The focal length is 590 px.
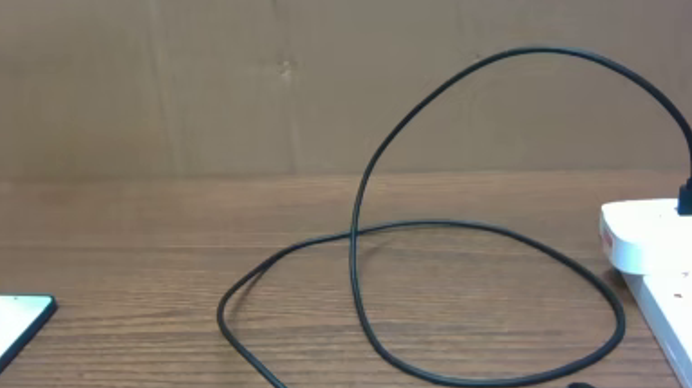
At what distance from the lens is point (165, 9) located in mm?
607

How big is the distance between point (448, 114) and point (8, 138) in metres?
0.540

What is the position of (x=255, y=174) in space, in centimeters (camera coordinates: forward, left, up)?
(66.7, 10.5, 2.3)

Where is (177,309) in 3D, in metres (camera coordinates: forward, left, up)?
(0.439, 0.130, -0.089)

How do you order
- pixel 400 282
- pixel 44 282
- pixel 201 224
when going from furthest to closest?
pixel 201 224
pixel 44 282
pixel 400 282

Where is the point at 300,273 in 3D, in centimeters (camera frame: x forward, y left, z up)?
(47.4, 3.8, -6.4)

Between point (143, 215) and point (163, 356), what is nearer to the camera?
point (163, 356)

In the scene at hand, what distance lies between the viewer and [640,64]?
1.858ft

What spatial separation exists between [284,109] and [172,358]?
0.321 meters

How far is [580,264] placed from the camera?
1.484 feet

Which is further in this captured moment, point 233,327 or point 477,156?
point 477,156

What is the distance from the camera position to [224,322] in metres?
0.414

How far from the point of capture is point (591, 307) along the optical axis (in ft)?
1.358

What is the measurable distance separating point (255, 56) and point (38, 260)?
0.982 ft

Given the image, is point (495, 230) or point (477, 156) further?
point (477, 156)

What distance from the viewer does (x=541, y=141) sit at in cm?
60.7

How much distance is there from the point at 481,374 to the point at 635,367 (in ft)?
0.283

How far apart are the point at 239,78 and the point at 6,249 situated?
0.978ft

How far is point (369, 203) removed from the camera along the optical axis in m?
0.581

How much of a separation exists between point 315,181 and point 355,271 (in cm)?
19.7

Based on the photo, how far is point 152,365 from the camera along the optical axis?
15.04 inches

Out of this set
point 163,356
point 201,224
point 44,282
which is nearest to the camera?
point 163,356

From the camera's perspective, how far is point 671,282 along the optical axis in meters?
0.391
